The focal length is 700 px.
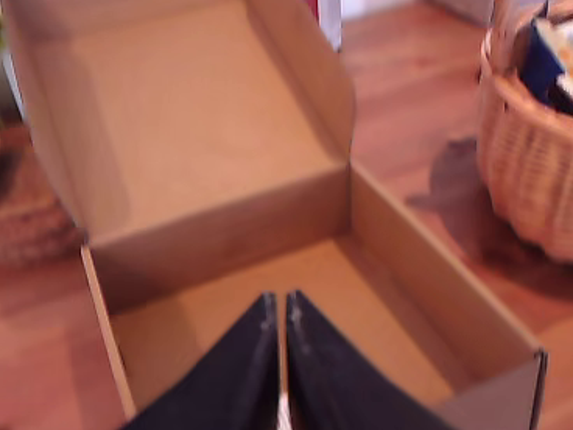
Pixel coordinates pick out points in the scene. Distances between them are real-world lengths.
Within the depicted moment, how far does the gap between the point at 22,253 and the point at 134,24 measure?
0.667 ft

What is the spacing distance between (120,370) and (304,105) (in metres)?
0.248

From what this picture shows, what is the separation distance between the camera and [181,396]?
9.4cm

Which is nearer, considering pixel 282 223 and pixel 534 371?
pixel 534 371

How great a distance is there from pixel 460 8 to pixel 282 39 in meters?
0.385

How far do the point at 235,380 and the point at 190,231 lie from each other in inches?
15.04

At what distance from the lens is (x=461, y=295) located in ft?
1.354

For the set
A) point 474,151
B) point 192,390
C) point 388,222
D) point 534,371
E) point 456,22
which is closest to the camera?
point 192,390

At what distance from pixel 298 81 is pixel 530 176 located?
182 millimetres

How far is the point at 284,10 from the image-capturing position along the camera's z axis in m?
0.536

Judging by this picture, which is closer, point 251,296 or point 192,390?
point 192,390

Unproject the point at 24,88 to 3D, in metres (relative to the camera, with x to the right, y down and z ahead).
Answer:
(-0.173, -0.083, 0.453)

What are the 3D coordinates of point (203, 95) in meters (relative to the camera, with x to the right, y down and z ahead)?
(-0.063, -0.090, 0.526)

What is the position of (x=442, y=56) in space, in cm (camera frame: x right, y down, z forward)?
(17.2, -17.4, 77.1)

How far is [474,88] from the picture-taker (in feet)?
2.333

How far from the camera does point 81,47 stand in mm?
544

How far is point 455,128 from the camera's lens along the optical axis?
65.4 cm

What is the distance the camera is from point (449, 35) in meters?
0.814

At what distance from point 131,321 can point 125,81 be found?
18.1cm

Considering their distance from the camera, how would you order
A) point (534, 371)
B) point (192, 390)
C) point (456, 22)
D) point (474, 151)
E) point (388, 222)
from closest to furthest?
point (192, 390) → point (534, 371) → point (388, 222) → point (474, 151) → point (456, 22)

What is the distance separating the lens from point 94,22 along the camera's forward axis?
55.8cm

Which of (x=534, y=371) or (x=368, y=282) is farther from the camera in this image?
(x=368, y=282)

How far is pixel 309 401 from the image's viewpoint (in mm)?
101
